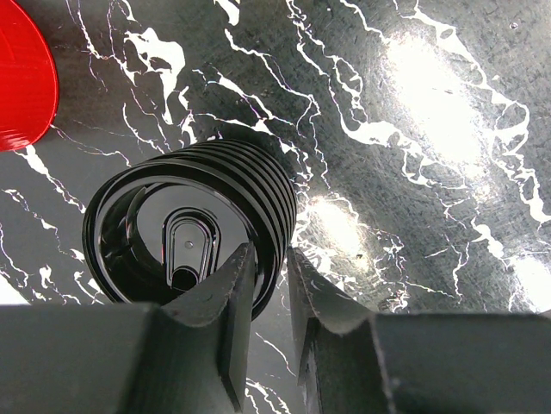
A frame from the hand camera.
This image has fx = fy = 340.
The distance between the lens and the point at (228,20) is 19.5 cm.
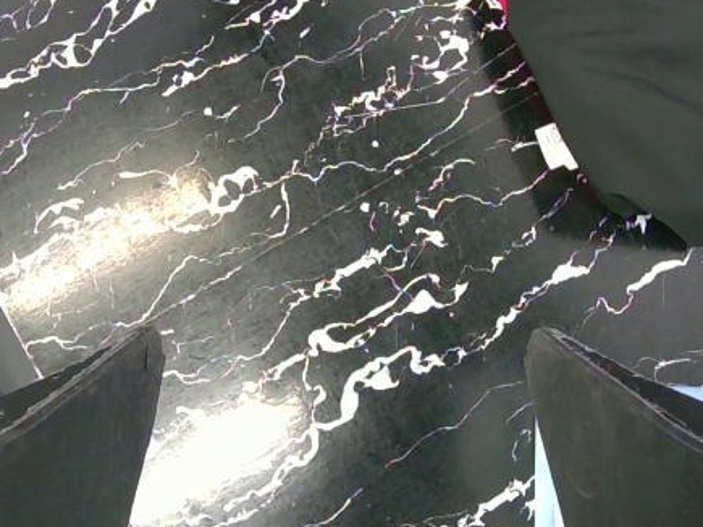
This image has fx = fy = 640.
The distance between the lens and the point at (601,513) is 10.7 cm.
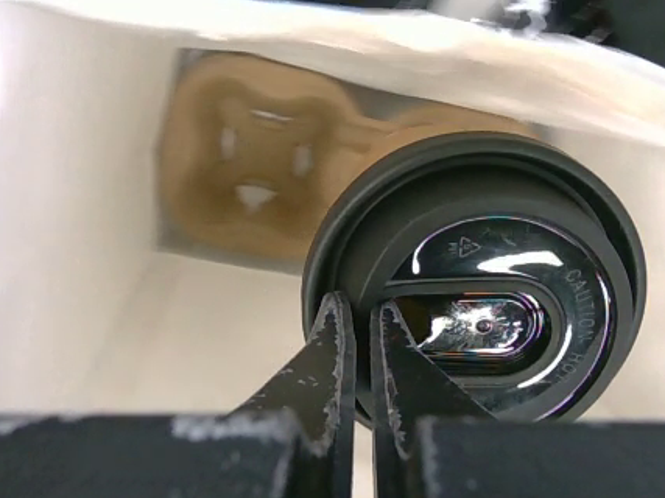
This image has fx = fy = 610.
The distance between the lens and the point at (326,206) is 35.4 cm.
